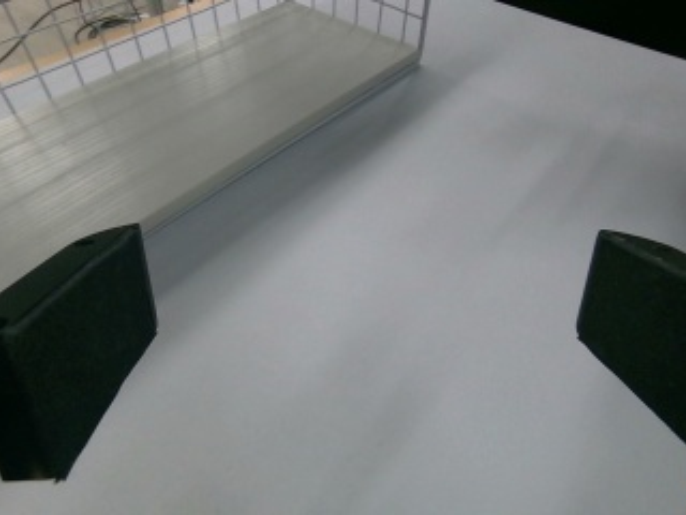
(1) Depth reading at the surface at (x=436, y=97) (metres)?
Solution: About 0.36 m
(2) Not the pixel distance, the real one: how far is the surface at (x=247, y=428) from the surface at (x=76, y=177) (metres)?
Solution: About 0.18 m
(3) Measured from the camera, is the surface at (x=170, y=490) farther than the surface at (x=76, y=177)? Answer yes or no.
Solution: No
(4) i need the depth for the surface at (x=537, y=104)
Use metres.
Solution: About 0.36 m
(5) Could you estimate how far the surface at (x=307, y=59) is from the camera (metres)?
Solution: About 0.37 m
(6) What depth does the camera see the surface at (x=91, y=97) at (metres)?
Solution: About 0.33 m
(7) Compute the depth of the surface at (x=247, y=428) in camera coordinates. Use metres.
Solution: About 0.19 m
